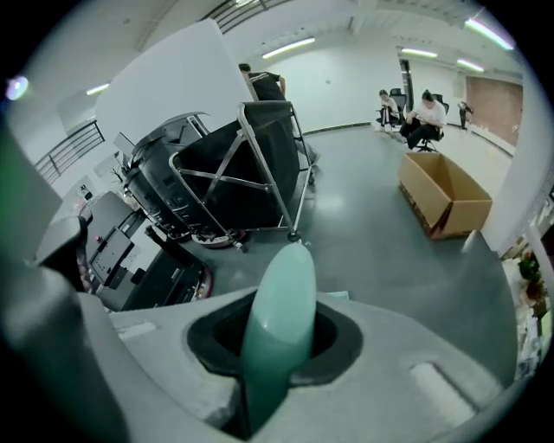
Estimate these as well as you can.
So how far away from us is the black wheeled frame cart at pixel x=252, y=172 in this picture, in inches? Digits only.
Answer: 19.8
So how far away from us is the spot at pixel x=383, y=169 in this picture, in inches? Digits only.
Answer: 45.1
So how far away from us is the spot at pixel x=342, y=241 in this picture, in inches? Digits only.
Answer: 30.8
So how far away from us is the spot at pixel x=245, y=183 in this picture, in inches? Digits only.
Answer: 21.2
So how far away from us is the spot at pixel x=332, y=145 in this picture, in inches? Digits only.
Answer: 79.9
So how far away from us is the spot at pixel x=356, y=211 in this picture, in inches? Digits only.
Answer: 35.7
